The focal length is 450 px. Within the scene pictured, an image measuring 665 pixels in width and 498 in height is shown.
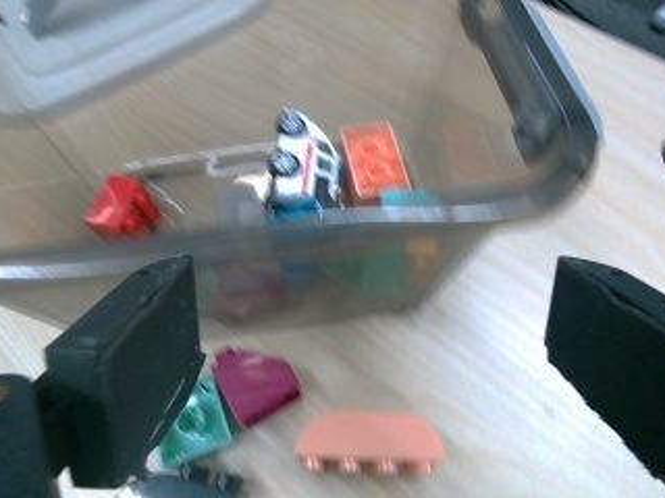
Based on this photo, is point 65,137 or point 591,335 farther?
point 65,137

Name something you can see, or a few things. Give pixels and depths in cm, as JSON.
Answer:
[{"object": "car", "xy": [302, 156], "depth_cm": 24.7}, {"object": "bin wall", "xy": [537, 94], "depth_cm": 16.3}, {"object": "salmon brick", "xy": [370, 440], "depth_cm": 19.2}]

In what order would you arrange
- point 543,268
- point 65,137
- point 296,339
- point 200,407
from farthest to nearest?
1. point 65,137
2. point 543,268
3. point 296,339
4. point 200,407

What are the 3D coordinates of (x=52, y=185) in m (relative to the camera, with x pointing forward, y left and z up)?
(0.291, 0.181, 0.041)

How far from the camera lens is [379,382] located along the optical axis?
234mm

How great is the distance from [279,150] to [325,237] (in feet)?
0.43

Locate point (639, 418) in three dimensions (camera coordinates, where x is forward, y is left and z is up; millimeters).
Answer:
(70, -48, -27)

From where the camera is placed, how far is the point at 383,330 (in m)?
0.25

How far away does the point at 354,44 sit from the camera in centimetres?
35.8

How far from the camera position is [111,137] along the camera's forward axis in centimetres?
30.8

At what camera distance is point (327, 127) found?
1.033 feet

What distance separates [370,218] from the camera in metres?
0.13

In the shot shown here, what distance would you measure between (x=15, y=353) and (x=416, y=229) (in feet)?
0.76

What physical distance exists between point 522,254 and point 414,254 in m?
0.12

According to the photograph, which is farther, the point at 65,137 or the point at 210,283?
the point at 65,137

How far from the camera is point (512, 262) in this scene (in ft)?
0.88

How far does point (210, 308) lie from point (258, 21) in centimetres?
27.2

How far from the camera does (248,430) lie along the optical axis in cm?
22.3
